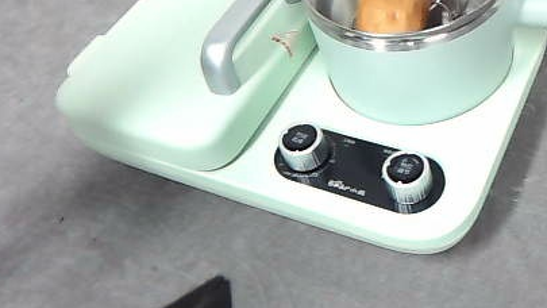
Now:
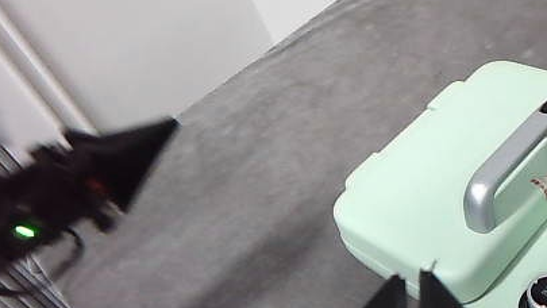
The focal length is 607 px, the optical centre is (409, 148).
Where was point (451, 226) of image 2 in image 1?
[192, 93]
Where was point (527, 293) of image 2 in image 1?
[280, 145]
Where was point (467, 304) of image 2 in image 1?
[222, 168]
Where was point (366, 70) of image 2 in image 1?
out of view
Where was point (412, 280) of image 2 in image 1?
[160, 156]
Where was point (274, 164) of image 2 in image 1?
out of view
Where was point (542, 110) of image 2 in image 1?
out of view
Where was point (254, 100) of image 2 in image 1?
out of view
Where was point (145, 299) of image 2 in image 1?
out of view
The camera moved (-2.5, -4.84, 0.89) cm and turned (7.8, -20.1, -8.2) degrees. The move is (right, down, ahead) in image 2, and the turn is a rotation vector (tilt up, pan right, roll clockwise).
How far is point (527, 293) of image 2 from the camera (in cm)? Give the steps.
Match in image 1: (280, 145)
Lens distortion: small
Corrected for the turn = (280, 145) rotated by (-7.8, 20.1, 8.2) degrees = (491, 225)
Shift in y = 225 - 293 = -68 px
Pixels from centre = 225 - 148 = 77 px
Depth = (focal length * move down - pixels from centre * move ahead) / shift = (607 * (-4.84) - 77 * 0.89) / (-68) = (-2937.88 - 68.53) / (-68) = -3006.41 / (-68) = 44.2 cm
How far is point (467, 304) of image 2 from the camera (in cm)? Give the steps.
Match in image 1: (222, 168)
Lens distortion: small
Corrected for the turn = (222, 168) rotated by (-7.8, 20.1, 8.2) degrees = (433, 238)
Shift in y = 238 - 304 = -66 px
Pixels from centre = 238 - 148 = 90 px
Depth = (focal length * move down - pixels from centre * move ahead) / shift = (607 * (-4.84) - 90 * 0.89) / (-66) = (-2937.88 - 80.1) / (-66) = -3017.98 / (-66) = 45.7 cm
